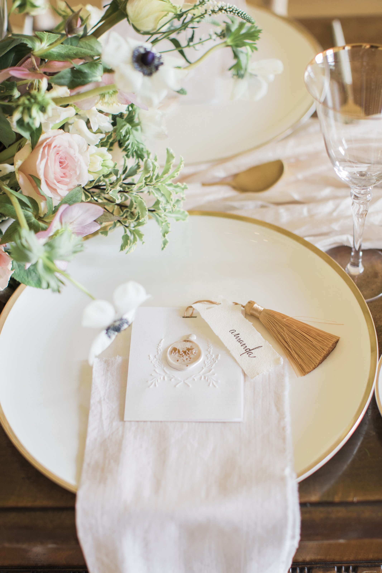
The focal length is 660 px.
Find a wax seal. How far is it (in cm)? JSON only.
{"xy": [184, 353], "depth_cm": 51.9}
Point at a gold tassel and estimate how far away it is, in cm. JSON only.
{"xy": [295, 338], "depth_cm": 52.2}
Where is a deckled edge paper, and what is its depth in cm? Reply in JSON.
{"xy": [239, 336], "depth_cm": 53.1}
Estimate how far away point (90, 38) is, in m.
0.48
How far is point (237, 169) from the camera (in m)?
0.73
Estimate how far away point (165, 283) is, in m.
0.59
